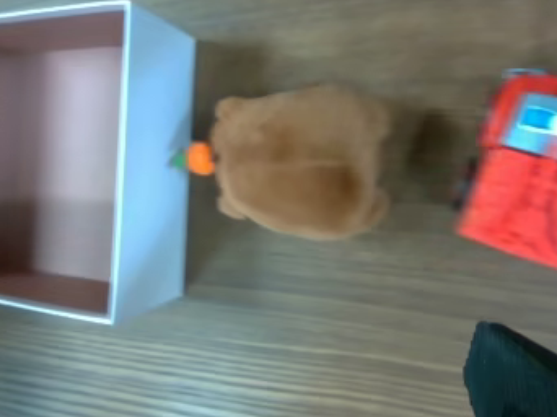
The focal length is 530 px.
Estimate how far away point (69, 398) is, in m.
0.419
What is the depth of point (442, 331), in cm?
31.4
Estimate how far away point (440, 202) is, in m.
0.319
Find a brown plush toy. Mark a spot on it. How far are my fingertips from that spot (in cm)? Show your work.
Where the fingertips would meet: pixel (209, 345), depth ≈ 9.5 cm
Brown plush toy: pixel (297, 139), depth ≈ 27.0 cm
Forward = object depth - fingertip depth = 27.0 - 9.5 = 17.5 cm
Right of the fingertips ≈ 4.5 cm
Down from the fingertips ≈ -4.1 cm
Distance = √(forward² + right² + down²) = √(17.5² + 4.5² + (-4.1)²) = 18.5 cm
